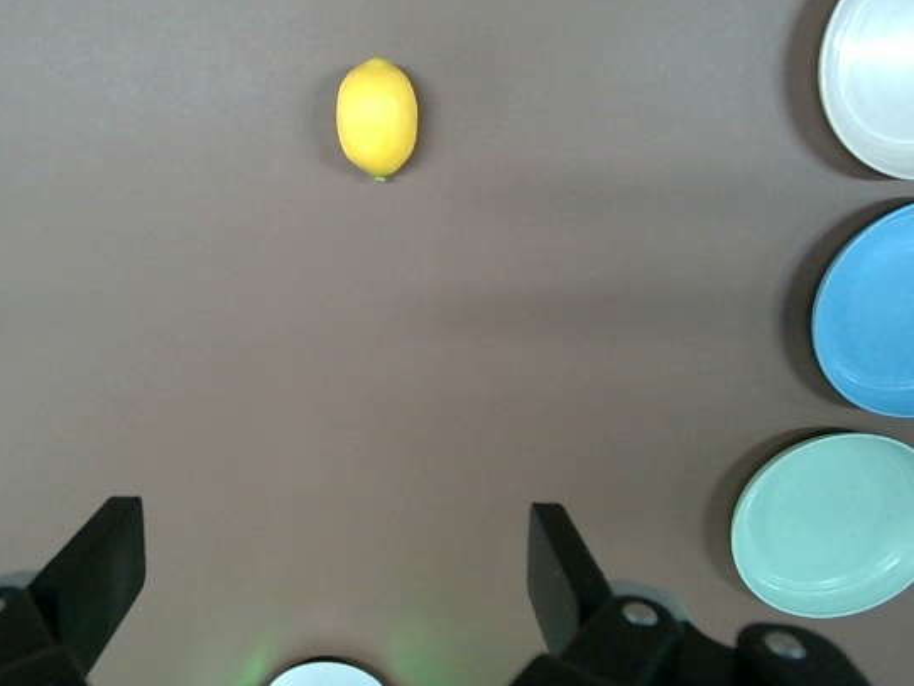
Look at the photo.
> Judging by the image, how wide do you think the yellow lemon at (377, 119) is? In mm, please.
62mm
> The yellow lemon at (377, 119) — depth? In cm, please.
48.1cm
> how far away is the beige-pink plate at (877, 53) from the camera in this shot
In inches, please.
20.3in
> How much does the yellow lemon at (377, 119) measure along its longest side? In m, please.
0.090m
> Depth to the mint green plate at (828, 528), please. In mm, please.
624mm
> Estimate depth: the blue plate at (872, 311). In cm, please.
56.9cm
